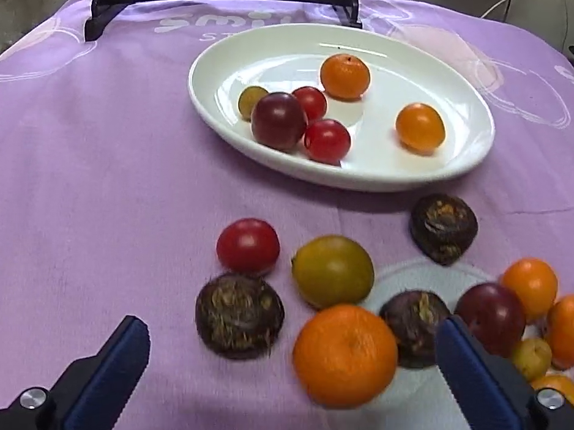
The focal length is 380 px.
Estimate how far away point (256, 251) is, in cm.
19.0
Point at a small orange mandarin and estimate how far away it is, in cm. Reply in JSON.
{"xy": [344, 77], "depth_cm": 30.3}
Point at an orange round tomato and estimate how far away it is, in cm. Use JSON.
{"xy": [421, 126], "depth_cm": 26.2}
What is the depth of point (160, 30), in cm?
39.9
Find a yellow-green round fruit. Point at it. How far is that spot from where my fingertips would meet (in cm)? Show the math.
Where the fingertips would meet: pixel (290, 317), depth: about 13.1 cm
Yellow-green round fruit: pixel (333, 271), depth: about 17.7 cm
Forward = object depth - fingertip depth = 17.7 - 13.1 = 4.6 cm
Right of the fingertips: about 2.0 cm
Down from the fingertips: about -1.0 cm
Straight-line distance = sqrt(forward^2 + right^2 + down^2) = sqrt(4.6^2 + 2.0^2 + (-1.0)^2) = 5.1 cm
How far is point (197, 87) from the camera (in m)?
0.271
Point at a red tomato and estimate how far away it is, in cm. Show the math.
Location: (248, 246)
Opposite edges: (216, 246), (279, 246)
Apparent size = 279 - 216 = 63 px
True size: about 3.3 cm
Distance from the camera = focal length * true size / apparent size = 380 * 3.3 / 63 = 19.9 cm
